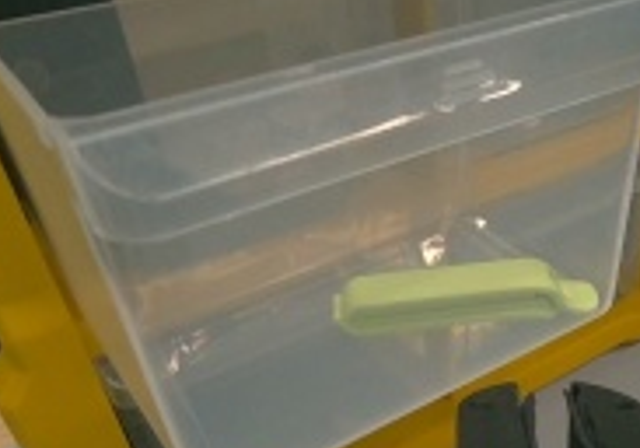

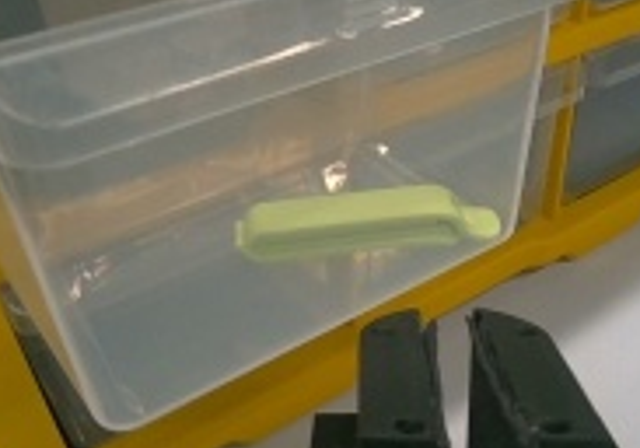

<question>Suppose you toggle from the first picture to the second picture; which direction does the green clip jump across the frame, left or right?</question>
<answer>left</answer>
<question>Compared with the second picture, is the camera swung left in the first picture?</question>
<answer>yes</answer>
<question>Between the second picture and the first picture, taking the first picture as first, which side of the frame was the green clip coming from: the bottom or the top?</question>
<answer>the bottom</answer>
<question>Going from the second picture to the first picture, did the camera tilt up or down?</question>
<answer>up</answer>
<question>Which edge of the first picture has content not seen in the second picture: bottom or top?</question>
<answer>top</answer>
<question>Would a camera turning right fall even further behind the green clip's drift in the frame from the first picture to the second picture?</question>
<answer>yes</answer>
